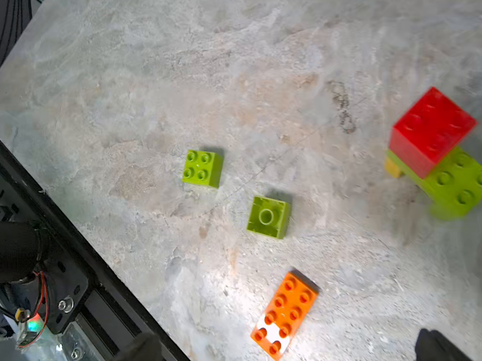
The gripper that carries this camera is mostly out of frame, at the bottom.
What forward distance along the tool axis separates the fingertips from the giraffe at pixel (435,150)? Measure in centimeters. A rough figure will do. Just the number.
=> 8
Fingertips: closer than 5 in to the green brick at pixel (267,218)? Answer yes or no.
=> No
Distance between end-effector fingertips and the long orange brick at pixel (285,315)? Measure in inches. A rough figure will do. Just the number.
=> 6
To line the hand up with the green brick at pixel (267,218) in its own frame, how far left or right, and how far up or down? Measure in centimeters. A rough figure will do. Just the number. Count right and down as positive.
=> (-1, 5)
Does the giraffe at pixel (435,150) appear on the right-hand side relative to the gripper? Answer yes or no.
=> Yes
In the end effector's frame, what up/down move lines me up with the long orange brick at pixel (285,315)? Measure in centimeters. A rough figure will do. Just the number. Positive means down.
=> 12
